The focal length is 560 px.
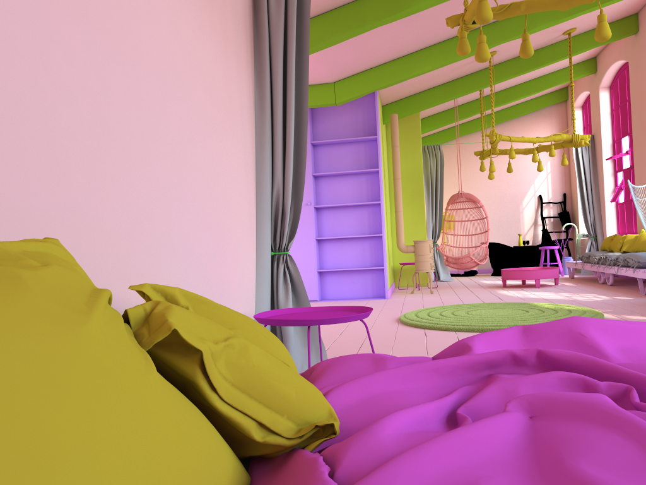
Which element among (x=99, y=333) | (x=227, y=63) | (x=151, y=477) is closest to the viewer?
(x=151, y=477)

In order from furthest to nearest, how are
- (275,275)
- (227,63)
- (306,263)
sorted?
(306,263)
(275,275)
(227,63)

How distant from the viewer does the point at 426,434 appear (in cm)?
112

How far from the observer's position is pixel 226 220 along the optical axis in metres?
2.93

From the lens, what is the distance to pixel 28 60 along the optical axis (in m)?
1.47

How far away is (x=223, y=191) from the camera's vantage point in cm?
292

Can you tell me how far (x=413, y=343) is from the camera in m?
4.34

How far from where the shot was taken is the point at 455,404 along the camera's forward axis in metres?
1.34

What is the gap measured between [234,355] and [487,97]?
35.3 feet

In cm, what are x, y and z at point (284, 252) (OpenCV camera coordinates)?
(-24, 3, 357)

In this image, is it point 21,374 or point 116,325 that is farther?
point 116,325

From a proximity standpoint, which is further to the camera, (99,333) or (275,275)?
(275,275)

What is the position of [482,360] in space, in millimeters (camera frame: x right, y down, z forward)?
(429, 299, 1507)

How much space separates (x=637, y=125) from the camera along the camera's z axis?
8.80 m

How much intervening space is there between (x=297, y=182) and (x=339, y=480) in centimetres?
282

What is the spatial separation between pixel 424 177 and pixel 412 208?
156cm

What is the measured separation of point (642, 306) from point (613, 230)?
524 cm

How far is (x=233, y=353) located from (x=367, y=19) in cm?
470

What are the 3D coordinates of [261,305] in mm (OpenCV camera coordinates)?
(-373, 341, 3389)

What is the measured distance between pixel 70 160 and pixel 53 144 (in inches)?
3.1

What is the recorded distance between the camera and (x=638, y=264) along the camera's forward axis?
709cm

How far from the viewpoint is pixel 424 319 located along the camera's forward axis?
5.35 metres

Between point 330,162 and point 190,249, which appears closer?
point 190,249
